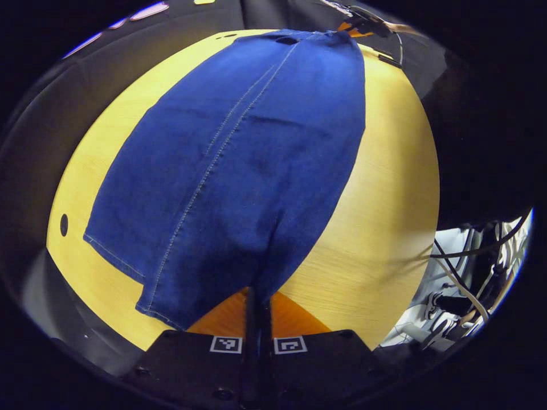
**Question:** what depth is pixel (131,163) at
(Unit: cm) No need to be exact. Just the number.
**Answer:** 17

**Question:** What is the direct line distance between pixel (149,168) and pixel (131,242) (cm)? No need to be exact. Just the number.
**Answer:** 10

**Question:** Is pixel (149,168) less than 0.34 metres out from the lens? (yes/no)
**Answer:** Yes

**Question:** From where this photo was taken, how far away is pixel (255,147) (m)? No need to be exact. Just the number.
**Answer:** 0.17

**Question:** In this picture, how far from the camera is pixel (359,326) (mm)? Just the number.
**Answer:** 151

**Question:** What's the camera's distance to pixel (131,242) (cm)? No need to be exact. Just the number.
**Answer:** 15

